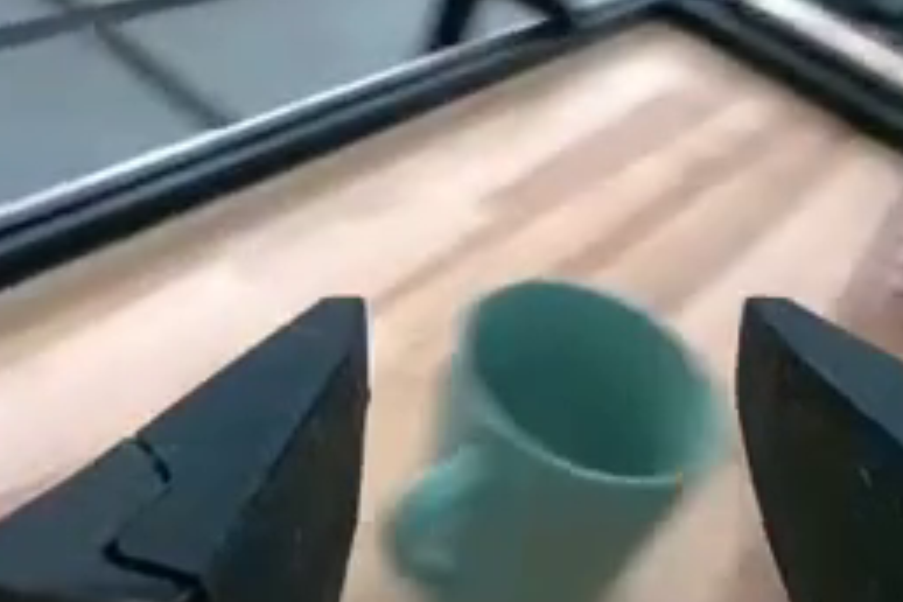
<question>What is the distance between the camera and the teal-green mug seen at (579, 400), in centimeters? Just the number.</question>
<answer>40.5</answer>
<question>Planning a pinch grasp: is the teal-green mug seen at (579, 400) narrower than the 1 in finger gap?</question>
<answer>no</answer>
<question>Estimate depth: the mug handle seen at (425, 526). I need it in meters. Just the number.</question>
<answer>0.322</answer>
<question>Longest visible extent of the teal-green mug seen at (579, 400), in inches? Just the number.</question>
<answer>4.7</answer>
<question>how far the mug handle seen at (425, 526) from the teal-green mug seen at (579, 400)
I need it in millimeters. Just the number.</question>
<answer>100</answer>
